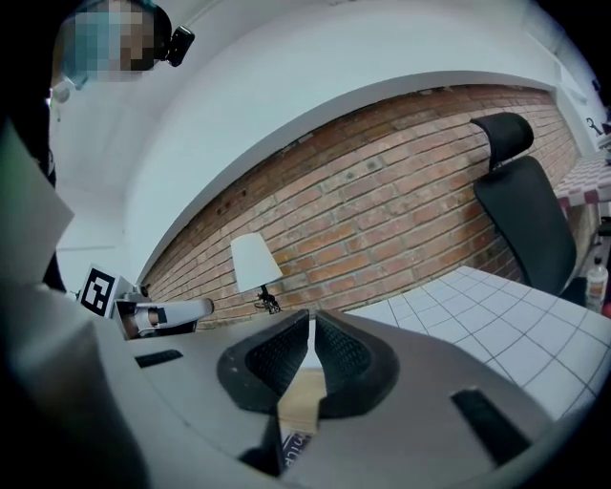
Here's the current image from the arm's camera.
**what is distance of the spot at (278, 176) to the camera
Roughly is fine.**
23 inches

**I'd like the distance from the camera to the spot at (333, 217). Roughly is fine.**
20 inches

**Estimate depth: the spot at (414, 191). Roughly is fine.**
16 inches

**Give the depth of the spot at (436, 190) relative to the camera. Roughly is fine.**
15 inches

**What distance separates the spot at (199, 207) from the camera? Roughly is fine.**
26 inches

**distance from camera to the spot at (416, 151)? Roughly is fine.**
16 inches

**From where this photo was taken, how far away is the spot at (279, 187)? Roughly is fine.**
23 inches

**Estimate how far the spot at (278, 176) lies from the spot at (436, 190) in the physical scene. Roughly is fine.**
24 inches

